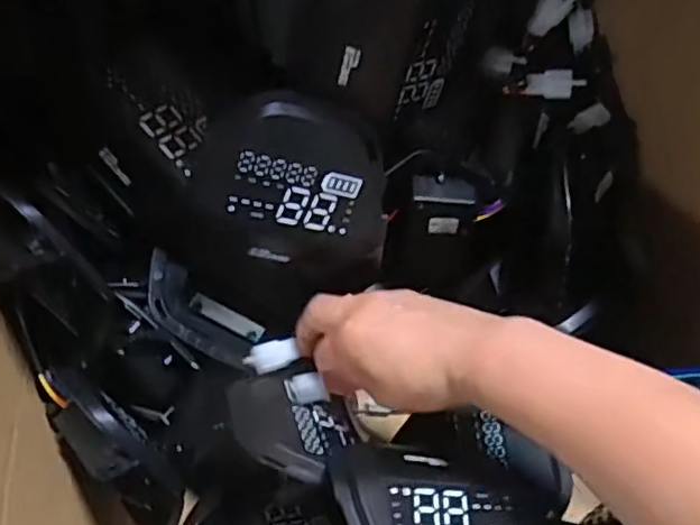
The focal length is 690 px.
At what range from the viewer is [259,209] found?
1.368ft

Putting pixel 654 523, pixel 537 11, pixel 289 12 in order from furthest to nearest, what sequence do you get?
1. pixel 537 11
2. pixel 289 12
3. pixel 654 523

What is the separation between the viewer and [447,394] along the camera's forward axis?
37.2 cm

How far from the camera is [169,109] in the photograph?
439 mm

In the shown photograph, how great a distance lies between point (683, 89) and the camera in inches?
15.87

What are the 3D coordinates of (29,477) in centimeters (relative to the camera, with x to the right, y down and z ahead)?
(-18.9, 12.7, 42.0)

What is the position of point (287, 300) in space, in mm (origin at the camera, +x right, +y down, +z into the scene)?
(-44, 27, 489)

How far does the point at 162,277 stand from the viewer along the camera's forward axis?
0.475 metres

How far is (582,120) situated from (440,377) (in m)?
0.220

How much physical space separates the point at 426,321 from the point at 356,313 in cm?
4.6

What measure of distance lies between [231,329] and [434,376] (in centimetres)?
17.5

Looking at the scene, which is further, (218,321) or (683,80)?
(218,321)

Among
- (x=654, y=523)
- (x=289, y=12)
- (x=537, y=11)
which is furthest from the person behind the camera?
(x=537, y=11)

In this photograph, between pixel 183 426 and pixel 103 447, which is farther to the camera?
pixel 183 426

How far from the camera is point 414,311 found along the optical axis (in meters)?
0.398

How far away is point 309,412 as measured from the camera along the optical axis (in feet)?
1.460

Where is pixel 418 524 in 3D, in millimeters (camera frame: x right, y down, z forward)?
(36, 136, 353)

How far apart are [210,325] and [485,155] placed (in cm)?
22.6

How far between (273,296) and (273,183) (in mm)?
104

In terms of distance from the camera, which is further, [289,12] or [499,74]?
[499,74]

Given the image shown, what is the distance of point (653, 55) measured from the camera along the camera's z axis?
16.82 inches

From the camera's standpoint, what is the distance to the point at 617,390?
0.296 metres

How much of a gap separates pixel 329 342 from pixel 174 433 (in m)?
0.146
